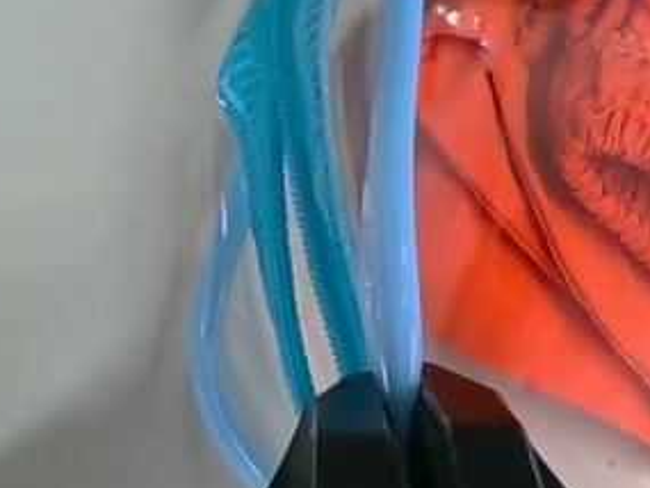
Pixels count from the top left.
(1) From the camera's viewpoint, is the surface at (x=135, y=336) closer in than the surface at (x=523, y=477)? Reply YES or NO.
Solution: NO
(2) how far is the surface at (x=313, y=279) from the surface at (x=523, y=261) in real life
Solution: About 47 mm
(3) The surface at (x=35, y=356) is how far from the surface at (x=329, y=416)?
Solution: About 46 mm
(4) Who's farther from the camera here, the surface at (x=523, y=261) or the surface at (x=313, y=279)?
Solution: The surface at (x=523, y=261)
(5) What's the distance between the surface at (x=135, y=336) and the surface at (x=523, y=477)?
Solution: About 59 mm
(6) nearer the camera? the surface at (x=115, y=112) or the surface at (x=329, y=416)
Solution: The surface at (x=329, y=416)
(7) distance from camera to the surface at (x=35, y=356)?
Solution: About 107 mm
